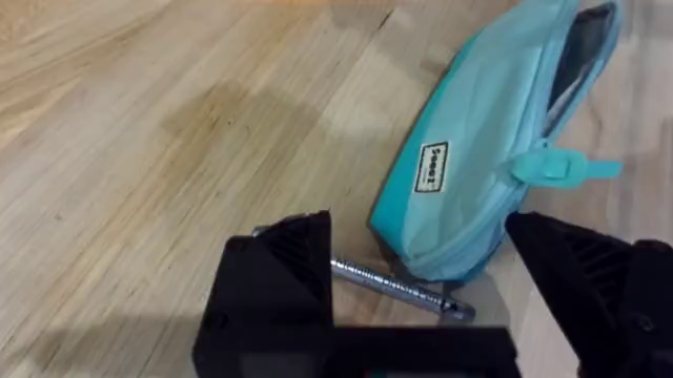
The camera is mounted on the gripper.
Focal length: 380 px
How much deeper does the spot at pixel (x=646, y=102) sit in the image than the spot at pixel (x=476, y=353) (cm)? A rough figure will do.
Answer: 27
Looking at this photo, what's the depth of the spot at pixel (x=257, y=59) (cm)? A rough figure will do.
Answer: 28
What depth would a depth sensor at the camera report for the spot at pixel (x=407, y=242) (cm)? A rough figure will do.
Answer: 22
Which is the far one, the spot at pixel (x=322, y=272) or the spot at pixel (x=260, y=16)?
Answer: spot at pixel (x=260, y=16)
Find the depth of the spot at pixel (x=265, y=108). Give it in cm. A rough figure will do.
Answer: 26
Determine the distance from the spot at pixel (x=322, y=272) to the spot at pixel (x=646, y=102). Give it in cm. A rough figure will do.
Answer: 40
